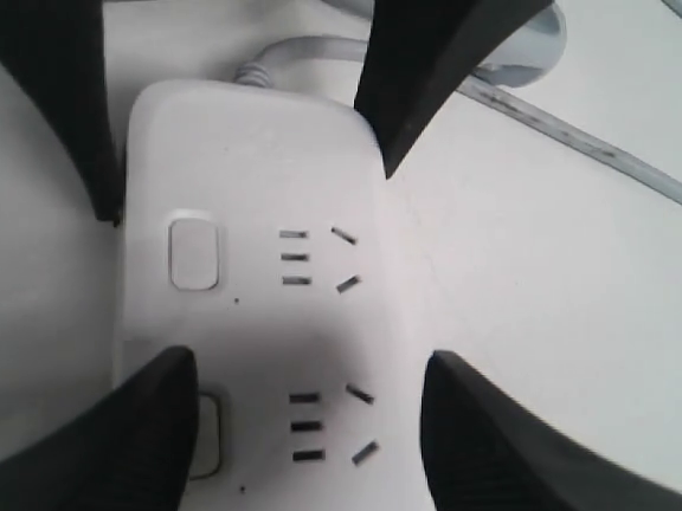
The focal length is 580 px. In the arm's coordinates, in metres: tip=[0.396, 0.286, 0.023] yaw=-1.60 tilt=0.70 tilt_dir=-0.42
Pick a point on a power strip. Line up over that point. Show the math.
Power strip: at (268, 167)
Spot straight below the gripper: (283, 424)
Offset right in the picture ≈ -0.004 m
Offset up in the picture ≈ 0.067 m
Picture right, in the arm's axes = (cos(yaw), sin(yaw)) = (cos(-1.60), sin(-1.60)) = (-0.029, -1.000)
Picture up, in the arm's axes = (-sin(yaw), cos(yaw)) = (1.000, -0.029)
Move = offset right × picture right + offset up × picture up = -0.004 × (-0.029, -1.000) + 0.067 × (1.000, -0.029) = (0.067, 0.002) m
Target = tip + move = (0.396, 0.286) + (0.067, 0.002) = (0.463, 0.288) m
Length of the move = √(0.067² + 0.002²) = 0.067 m
Already lined up (within 0.02 m)? 0.067 ≥ 0.02, so no
